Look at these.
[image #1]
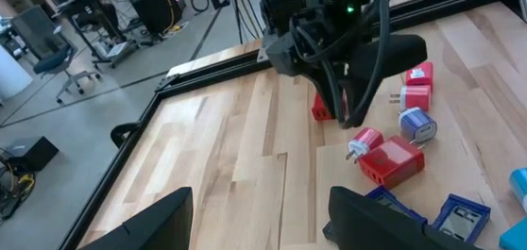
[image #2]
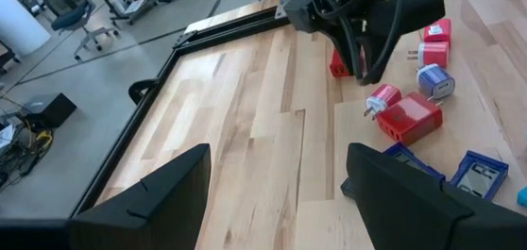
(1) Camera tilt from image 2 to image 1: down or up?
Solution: up
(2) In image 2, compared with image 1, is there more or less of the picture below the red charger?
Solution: more
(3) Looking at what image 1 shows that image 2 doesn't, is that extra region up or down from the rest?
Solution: up
